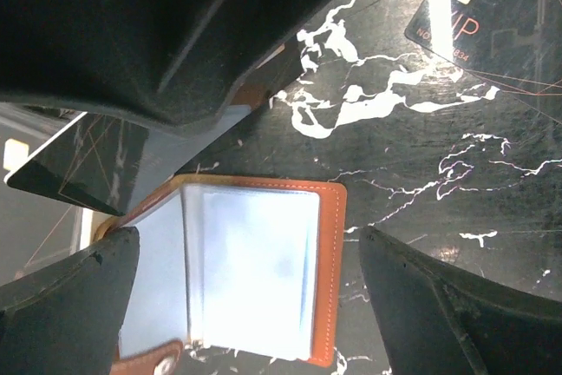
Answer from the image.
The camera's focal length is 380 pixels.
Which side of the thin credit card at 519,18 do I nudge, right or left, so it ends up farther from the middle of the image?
left
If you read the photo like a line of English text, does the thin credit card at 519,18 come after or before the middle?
after
